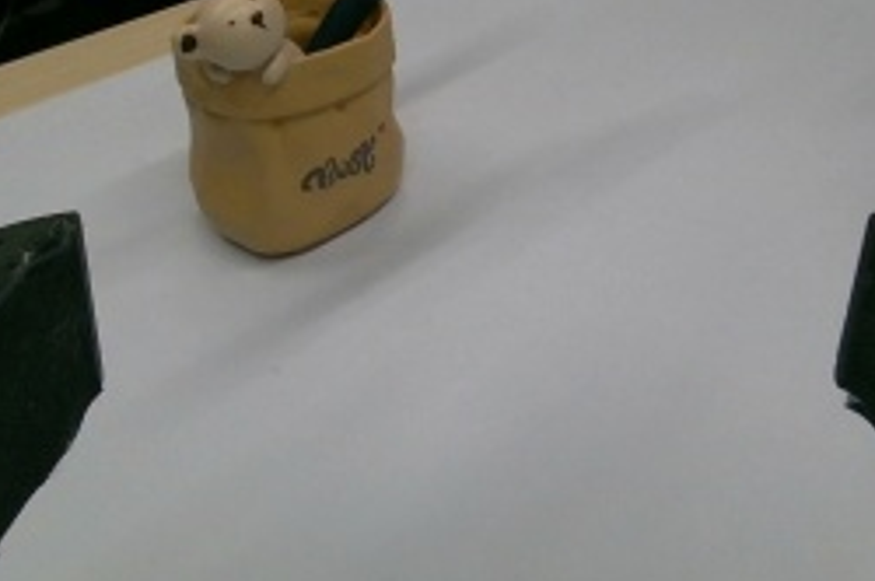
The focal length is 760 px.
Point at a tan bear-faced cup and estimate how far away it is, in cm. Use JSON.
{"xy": [295, 131], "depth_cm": 25.7}
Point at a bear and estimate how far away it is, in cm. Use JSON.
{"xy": [232, 36], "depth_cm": 22.5}
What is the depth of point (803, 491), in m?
0.208
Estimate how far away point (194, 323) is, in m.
0.265
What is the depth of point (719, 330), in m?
0.253
